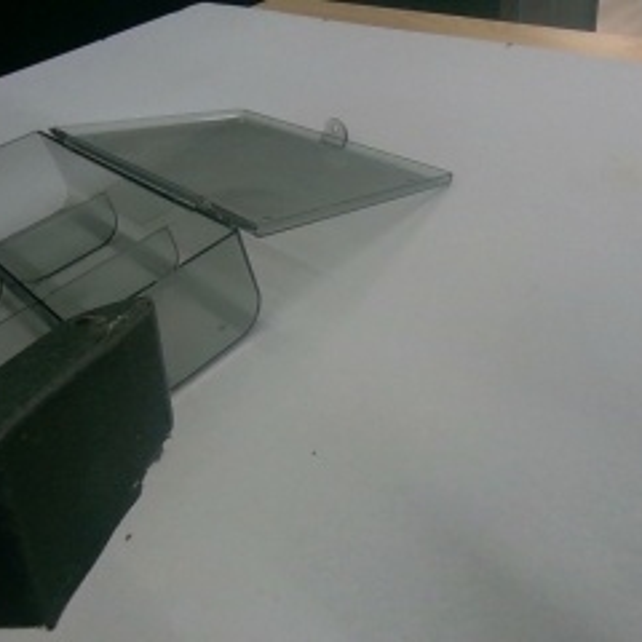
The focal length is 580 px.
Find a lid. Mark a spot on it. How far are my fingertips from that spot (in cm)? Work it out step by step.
Where the fingertips would meet: pixel (448, 365), depth ≈ 11.2 cm
Lid: pixel (268, 175), depth ≈ 32.8 cm
Ahead = object depth - fingertip depth = 32.8 - 11.2 = 21.6 cm
Right of the fingertips ≈ -8.4 cm
Down from the fingertips ≈ -9.2 cm
Distance = √(ahead² + right² + down²) = √(21.6² + (-8.4)² + (-9.2)²) = 24.9 cm
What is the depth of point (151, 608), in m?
0.16
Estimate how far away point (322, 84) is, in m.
0.42
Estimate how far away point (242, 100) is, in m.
0.42
